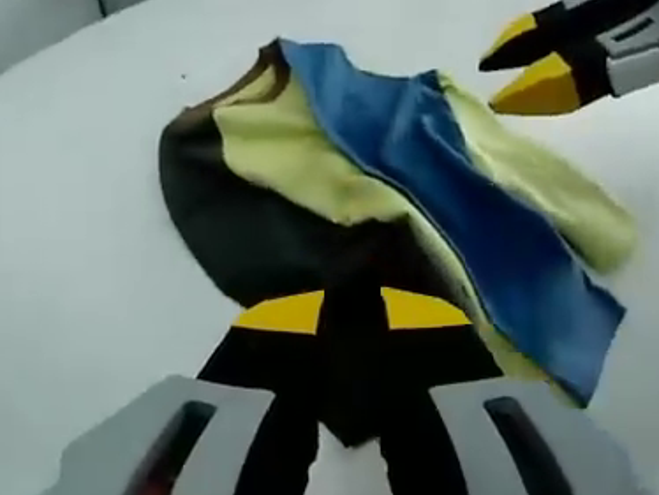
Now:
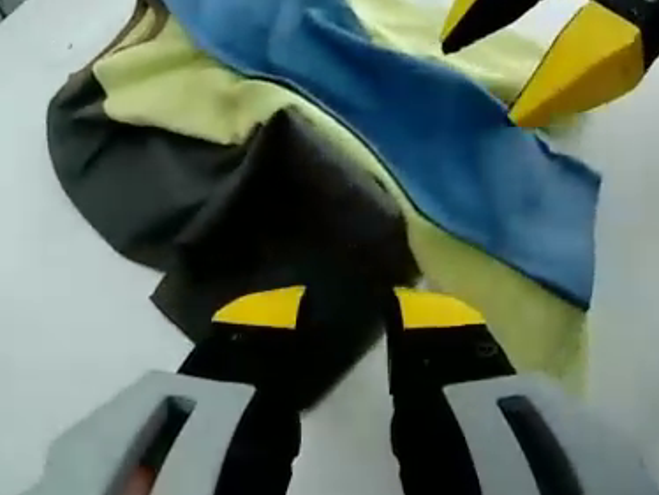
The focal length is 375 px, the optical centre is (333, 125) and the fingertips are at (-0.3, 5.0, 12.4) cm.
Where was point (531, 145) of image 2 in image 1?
[577, 277]
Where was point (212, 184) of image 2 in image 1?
[324, 259]
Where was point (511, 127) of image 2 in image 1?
[566, 264]
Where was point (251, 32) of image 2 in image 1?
[367, 125]
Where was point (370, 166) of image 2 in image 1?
[460, 279]
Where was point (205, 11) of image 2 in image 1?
[327, 90]
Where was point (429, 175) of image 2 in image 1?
[498, 290]
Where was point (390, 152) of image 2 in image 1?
[475, 268]
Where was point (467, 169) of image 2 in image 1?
[526, 290]
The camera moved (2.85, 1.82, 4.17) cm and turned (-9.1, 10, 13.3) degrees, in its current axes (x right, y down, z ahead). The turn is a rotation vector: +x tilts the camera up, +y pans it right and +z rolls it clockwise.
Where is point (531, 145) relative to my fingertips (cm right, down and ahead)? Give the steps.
Match in image 1: (577, 277)
Lens distortion: too large to triangulate
Depth by eye ≈ 13.9 cm
Right of the camera ≈ 8.1 cm
Down from the camera ≈ 0.8 cm
Offset = (right, down, depth) - fingertips = (8.1, 0.8, 13.9) - (-0.3, 5.0, 12.4) = (8.4, -4.2, 1.5) cm
If I closed now, would that point be between the fingertips? no
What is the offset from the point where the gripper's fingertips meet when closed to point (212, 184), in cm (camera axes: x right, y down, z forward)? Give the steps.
Match in image 1: (324, 259)
Lens distortion: too large to triangulate
Depth by eye ≈ 18.1 cm
Right of the camera ≈ -6.1 cm
Down from the camera ≈ 3.0 cm
Offset = (right, down, depth) - fingertips = (-6.1, 3.0, 18.1) - (-0.3, 5.0, 12.4) = (-5.8, -2.0, 5.7) cm
If I closed now, would that point be between the fingertips? no
